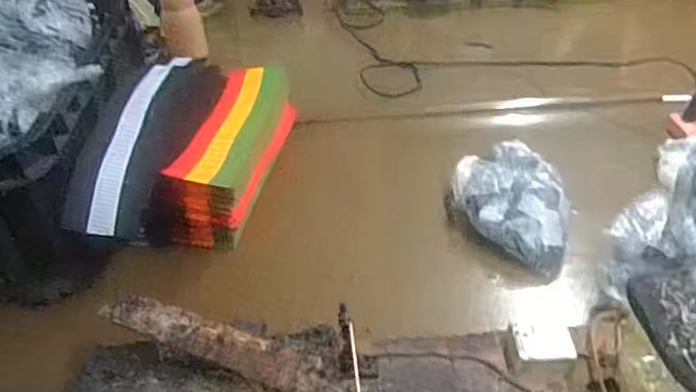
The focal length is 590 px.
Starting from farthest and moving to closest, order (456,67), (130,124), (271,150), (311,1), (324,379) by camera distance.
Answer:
(311,1)
(456,67)
(271,150)
(130,124)
(324,379)

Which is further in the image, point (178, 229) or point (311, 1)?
point (311, 1)

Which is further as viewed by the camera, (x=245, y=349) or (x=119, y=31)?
(x=119, y=31)

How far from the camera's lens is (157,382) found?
0.504 meters

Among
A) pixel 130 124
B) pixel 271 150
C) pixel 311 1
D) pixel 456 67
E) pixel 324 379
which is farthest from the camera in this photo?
pixel 311 1

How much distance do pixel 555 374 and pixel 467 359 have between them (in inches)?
2.86

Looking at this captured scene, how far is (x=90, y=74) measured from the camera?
27.20 inches

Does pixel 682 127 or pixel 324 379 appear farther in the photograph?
pixel 682 127

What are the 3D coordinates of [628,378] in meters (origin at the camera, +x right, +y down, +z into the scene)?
(0.206, 0.134, 0.439)

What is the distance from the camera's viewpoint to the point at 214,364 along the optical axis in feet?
1.578

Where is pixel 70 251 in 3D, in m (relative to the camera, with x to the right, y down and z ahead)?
(-0.313, 0.062, 0.662)

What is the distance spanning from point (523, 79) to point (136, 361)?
89.7 cm

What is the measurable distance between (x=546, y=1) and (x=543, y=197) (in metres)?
0.891

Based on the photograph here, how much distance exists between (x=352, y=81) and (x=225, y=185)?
1.488 ft

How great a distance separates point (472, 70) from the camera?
1.124m

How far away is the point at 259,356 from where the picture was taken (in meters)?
0.469

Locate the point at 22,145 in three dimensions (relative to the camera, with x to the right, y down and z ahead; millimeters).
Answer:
(-320, -49, 577)

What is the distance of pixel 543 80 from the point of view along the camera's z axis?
1.165m

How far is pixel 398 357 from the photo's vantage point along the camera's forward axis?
52.0 centimetres

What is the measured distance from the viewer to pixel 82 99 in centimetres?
70.1

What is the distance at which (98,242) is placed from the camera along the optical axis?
2.208 ft

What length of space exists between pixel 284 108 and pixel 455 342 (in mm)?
474

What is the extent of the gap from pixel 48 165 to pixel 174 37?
24.39 inches
